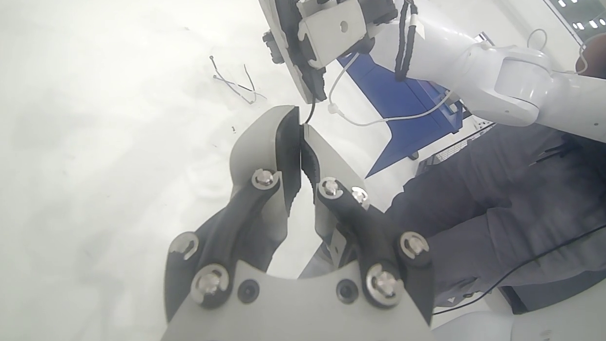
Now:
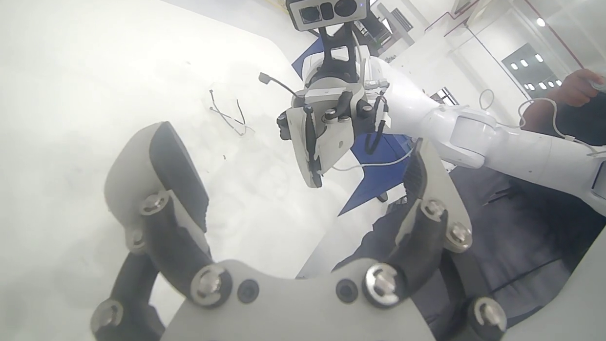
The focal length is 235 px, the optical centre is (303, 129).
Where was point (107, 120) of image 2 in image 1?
[96, 101]
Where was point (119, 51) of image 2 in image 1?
[105, 22]
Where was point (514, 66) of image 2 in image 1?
[562, 3]
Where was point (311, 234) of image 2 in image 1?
hidden
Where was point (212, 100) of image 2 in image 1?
[214, 67]
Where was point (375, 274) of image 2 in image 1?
on the gripper
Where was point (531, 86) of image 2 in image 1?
[580, 25]
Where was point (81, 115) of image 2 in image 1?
[67, 98]
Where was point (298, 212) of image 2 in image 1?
hidden
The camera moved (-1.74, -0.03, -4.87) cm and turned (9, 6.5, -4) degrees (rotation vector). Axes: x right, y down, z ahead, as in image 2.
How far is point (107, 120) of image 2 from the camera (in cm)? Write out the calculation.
In image 1: (96, 101)
Lens distortion: too large to triangulate
Depth ≈ 27.2 cm
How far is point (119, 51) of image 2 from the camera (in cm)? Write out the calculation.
In image 1: (105, 22)
Lens distortion: too large to triangulate
Depth ≈ 34.0 cm
